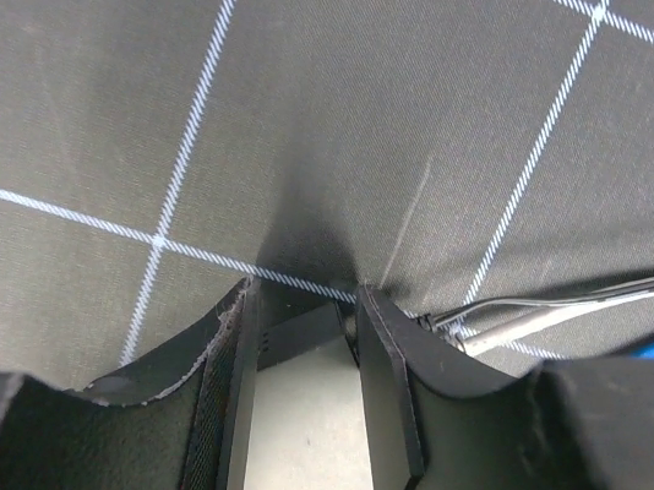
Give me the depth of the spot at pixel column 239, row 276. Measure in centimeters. about 15.8 cm
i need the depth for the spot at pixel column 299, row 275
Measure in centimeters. about 15.9 cm
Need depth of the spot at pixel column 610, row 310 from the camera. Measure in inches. about 6.8 in
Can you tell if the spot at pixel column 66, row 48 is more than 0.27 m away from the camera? no
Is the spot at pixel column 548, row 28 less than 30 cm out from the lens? yes
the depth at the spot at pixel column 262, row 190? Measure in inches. about 5.9 in
